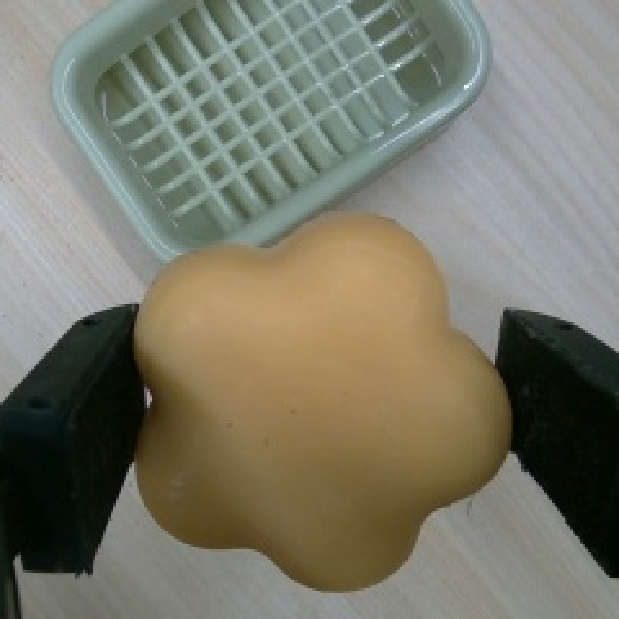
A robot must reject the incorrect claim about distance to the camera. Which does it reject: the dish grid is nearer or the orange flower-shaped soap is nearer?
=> the dish grid is nearer
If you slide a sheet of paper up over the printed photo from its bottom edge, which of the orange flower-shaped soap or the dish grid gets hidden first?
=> the orange flower-shaped soap
